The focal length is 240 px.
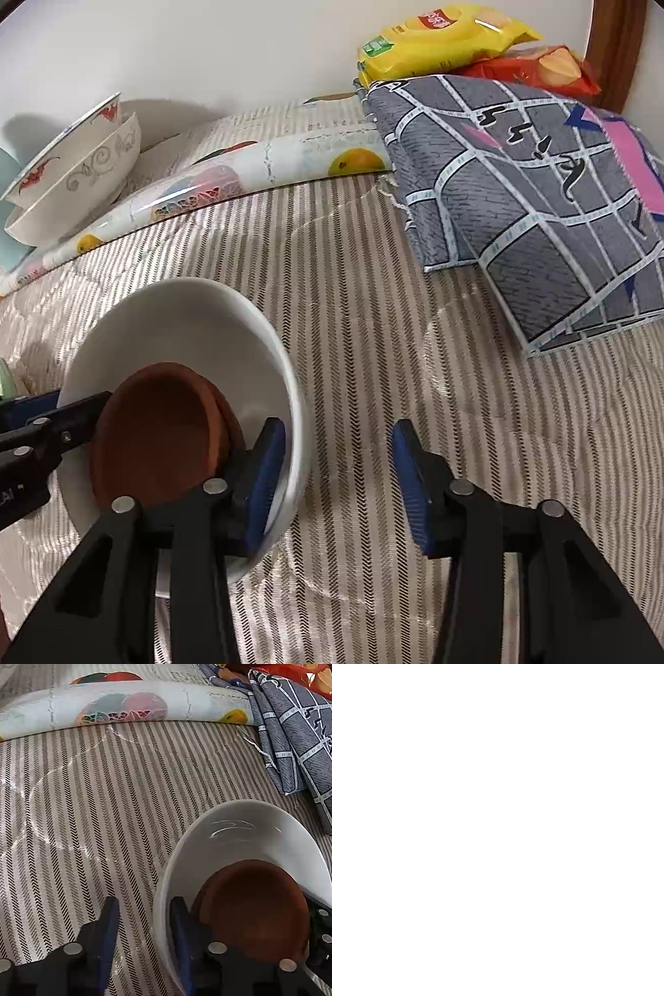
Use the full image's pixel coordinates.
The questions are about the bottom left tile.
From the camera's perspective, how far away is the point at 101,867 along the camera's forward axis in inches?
5.83

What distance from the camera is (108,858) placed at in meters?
0.152

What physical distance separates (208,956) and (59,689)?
0.225m

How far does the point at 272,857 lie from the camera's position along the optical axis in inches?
5.74

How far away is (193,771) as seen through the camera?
0.660ft

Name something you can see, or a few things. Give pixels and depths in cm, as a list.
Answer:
- white bowl [243, 838]: 14.1 cm
- striped counter [31, 815]: 14.5 cm
- striped-cloth table [70, 807]: 15.6 cm

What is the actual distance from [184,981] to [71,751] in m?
0.176

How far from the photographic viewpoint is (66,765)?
0.166 meters

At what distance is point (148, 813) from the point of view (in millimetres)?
173

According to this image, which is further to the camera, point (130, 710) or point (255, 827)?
point (130, 710)

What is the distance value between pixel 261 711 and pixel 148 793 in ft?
0.511

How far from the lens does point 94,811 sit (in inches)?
6.31

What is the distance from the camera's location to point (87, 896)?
0.455 feet

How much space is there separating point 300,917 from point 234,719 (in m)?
0.205

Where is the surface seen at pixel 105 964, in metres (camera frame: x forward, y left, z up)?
(0.073, 0.021, -0.048)

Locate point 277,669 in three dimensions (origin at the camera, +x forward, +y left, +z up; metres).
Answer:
(0.262, -0.172, 0.240)

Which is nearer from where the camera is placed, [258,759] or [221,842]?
[221,842]

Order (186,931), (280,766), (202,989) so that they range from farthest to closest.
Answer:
(280,766) → (186,931) → (202,989)
